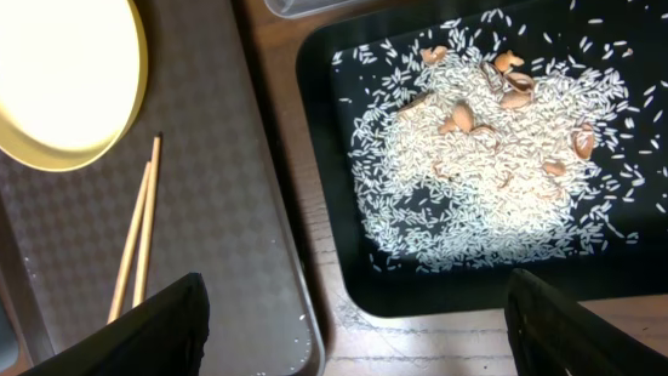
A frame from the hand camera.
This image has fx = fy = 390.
the yellow plate at [55, 35] left-right offset from the gripper axis (inches):
10 to the left
EE vertical move in image to aim at the yellow plate at [55, 35]:
up
jaw tips to the yellow plate at [55, 35] forward along the approach axis (inches):
10
